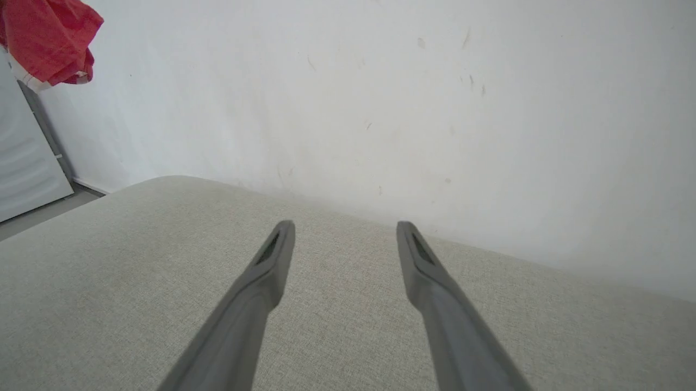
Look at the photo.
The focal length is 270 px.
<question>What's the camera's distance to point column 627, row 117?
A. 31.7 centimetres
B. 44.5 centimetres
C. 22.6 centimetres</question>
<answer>A</answer>
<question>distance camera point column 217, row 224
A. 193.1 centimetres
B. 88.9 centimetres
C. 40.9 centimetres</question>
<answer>C</answer>
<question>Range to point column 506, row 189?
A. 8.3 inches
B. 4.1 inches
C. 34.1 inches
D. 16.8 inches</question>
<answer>D</answer>
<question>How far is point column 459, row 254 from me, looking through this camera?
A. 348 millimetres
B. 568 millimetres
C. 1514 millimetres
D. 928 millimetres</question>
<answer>A</answer>
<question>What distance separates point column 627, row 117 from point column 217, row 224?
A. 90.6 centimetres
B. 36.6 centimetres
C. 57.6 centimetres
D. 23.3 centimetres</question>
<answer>C</answer>
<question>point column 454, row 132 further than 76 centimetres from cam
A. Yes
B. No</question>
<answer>B</answer>
